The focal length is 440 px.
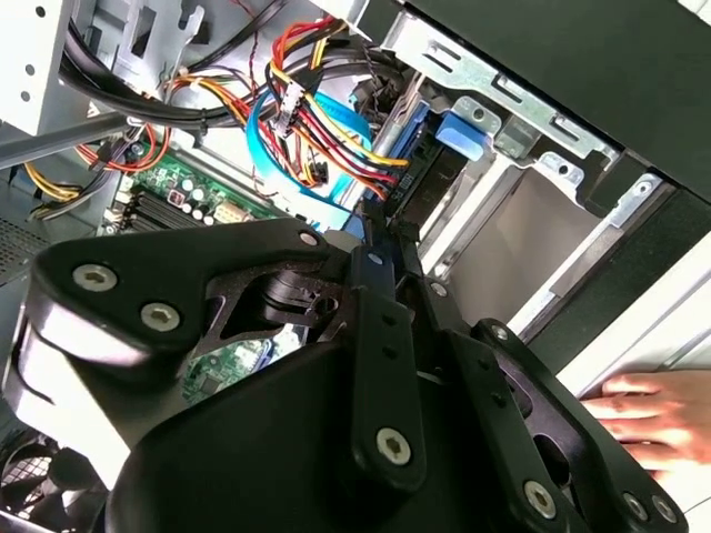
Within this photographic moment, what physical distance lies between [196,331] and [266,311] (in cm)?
4.0

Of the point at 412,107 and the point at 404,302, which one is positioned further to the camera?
the point at 412,107

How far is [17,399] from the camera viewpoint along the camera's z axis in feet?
0.254

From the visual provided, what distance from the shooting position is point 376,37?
0.132m

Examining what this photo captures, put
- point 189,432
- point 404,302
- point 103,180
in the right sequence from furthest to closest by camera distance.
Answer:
point 103,180, point 404,302, point 189,432

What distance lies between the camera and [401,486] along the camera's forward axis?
59 mm

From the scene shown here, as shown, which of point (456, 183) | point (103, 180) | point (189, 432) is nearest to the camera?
point (189, 432)

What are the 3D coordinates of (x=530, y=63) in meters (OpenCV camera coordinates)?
(0.052, -0.059, 0.128)

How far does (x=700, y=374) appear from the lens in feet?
1.195

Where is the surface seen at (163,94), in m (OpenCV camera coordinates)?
(-0.111, -0.099, 0.255)

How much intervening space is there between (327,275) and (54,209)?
0.304 meters

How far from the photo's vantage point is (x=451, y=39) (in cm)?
13.0

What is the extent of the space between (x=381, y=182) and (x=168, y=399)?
113 mm

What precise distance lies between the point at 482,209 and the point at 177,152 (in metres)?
0.228

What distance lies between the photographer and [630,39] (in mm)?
122

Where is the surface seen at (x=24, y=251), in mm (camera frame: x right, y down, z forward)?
(-229, -9, 303)

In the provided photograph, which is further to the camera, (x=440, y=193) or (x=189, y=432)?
(x=440, y=193)

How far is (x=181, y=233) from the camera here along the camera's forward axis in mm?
90

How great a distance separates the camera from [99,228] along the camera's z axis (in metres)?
0.358

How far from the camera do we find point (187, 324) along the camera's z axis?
71mm

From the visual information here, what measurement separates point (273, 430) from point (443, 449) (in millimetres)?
31

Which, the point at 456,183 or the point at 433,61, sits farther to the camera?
the point at 456,183
